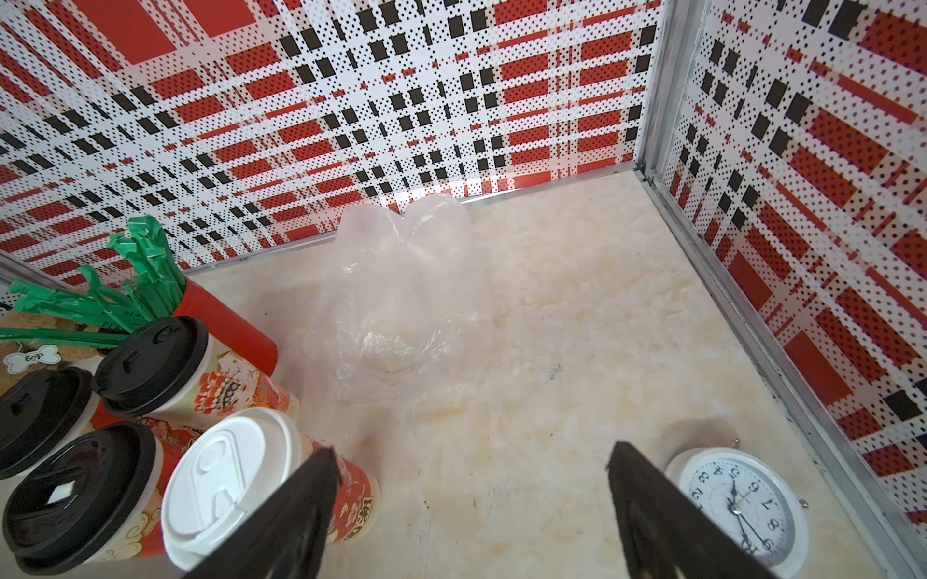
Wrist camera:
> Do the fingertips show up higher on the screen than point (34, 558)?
Yes.
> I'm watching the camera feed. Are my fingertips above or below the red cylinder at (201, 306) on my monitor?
Below.
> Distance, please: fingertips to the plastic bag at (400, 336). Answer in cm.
37.5 cm.
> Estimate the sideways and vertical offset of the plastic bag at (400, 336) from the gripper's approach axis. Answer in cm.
9.6 cm left, 17.7 cm down.
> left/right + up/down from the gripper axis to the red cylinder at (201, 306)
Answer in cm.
31.6 cm left, 10.4 cm down.
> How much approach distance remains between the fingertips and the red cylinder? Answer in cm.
26.6 cm.
